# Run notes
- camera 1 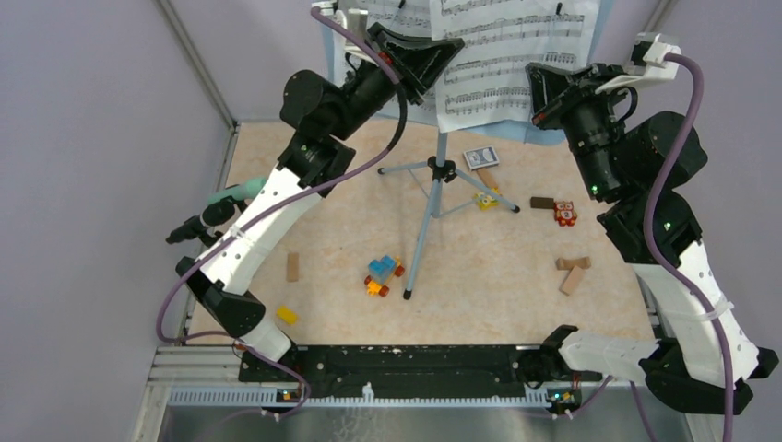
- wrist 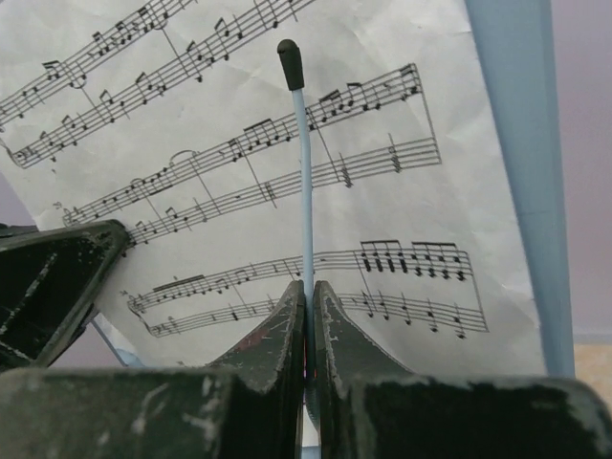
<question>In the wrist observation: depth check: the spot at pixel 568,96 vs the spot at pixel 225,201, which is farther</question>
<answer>Between the spot at pixel 568,96 and the spot at pixel 225,201, the object deeper in the scene is the spot at pixel 568,96.</answer>
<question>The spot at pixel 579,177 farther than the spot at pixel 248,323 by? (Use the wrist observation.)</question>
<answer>The spot at pixel 579,177 is farther from the camera than the spot at pixel 248,323 by 360 mm.</answer>
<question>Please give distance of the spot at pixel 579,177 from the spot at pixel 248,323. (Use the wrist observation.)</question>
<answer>The vector from the spot at pixel 579,177 to the spot at pixel 248,323 has a length of 566 mm.</answer>
